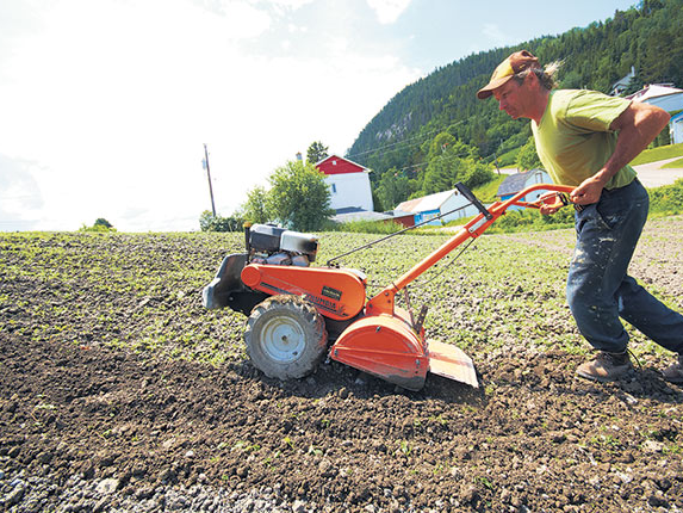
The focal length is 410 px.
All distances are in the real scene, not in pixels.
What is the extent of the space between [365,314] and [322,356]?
48 cm

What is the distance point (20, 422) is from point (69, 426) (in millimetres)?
317

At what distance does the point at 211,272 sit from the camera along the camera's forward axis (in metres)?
6.59

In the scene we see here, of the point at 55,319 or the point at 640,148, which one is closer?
the point at 640,148

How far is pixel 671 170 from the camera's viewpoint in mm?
36788

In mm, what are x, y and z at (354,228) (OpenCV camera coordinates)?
(746, -1574, 22758)

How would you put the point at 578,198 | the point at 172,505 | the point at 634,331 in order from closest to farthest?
the point at 172,505 → the point at 578,198 → the point at 634,331

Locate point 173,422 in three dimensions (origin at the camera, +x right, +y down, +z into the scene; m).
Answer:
(-1.16, 1.15, 2.82)

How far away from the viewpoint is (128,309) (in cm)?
501

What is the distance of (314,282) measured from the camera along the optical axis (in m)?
3.30

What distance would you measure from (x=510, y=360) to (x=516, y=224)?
24.4 meters

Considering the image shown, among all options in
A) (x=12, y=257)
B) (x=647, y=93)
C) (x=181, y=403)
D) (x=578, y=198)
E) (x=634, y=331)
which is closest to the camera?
(x=578, y=198)

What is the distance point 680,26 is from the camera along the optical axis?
222 feet

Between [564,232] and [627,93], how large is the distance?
242 feet

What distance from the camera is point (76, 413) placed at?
9.46ft

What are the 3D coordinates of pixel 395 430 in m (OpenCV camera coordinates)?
(0.34, 1.10, 2.57)

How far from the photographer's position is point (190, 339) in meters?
4.23

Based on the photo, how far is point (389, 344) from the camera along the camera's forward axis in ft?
9.58

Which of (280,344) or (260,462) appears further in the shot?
(280,344)

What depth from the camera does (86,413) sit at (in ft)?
9.53

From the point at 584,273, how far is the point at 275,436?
2289 millimetres

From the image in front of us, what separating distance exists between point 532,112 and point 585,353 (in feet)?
6.73

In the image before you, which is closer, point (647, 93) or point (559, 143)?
point (559, 143)
